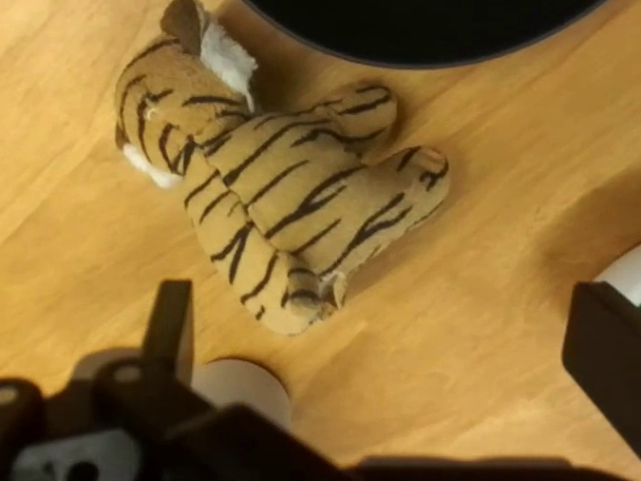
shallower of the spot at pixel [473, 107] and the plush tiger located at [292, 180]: The plush tiger located at [292, 180]
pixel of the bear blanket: Not found
